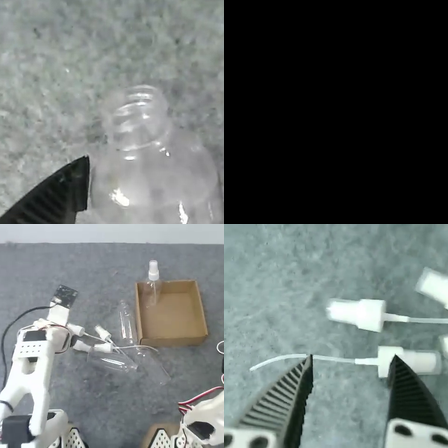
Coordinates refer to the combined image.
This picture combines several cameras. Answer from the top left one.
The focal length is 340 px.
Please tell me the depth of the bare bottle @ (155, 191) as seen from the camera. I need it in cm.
around 12.5cm

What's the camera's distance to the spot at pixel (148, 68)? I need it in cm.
around 11.4cm

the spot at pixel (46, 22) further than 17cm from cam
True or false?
false

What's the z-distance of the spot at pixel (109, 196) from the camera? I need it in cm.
around 12.9cm

